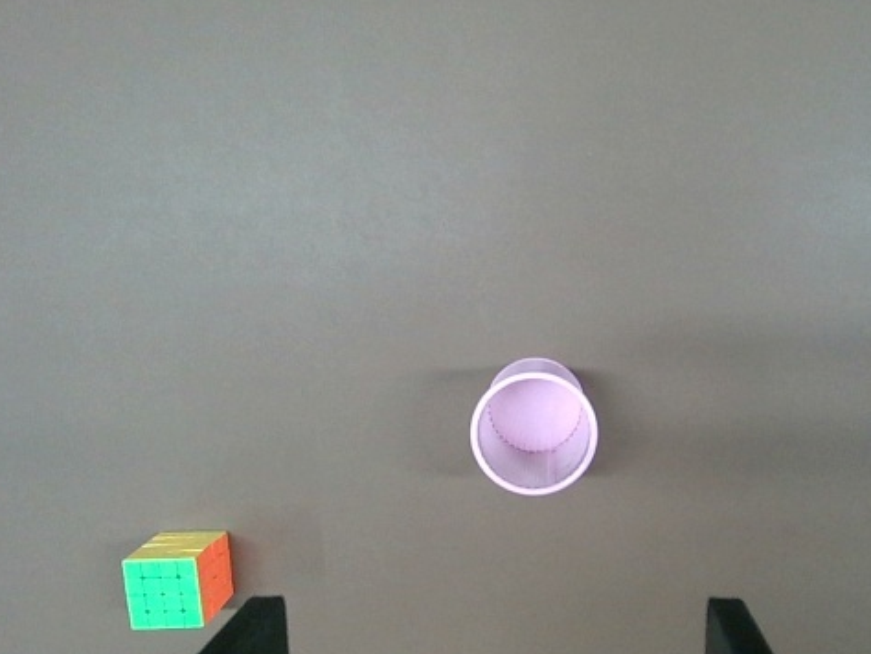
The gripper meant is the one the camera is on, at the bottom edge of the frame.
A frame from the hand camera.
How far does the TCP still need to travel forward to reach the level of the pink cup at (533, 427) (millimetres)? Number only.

429

